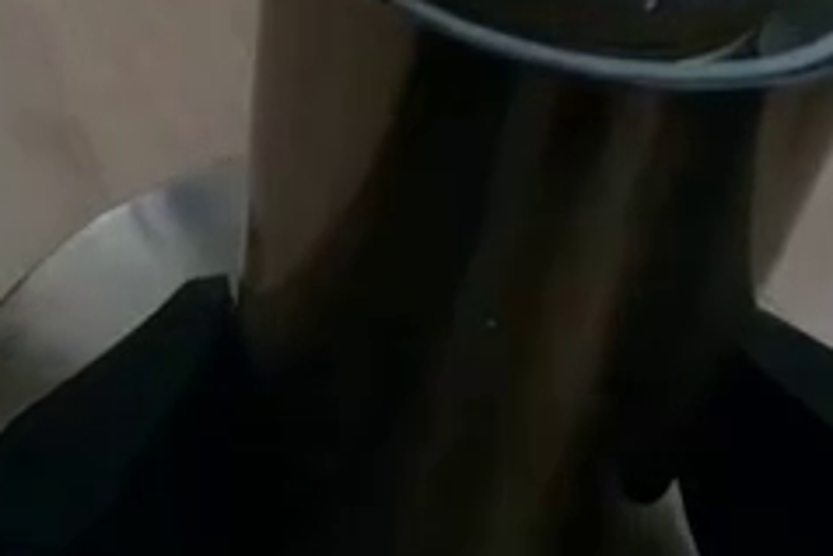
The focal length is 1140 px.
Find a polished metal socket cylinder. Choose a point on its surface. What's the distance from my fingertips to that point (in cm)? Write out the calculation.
Where the fingertips would meet: pixel (453, 335), depth ~ 11.0 cm
Polished metal socket cylinder: pixel (523, 197), depth ~ 7.1 cm
Ahead = object depth - fingertip depth = 7.1 - 11.0 = -3.9 cm
Right of the fingertips ~ 0.1 cm
Down from the fingertips ~ -1.5 cm
Straight-line distance = sqrt(ahead**2 + right**2 + down**2) = sqrt((-3.9)**2 + 0.1**2 + (-1.5)**2) = 4.2 cm
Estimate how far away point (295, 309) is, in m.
0.08
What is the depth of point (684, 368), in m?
0.08
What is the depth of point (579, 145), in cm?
6.8
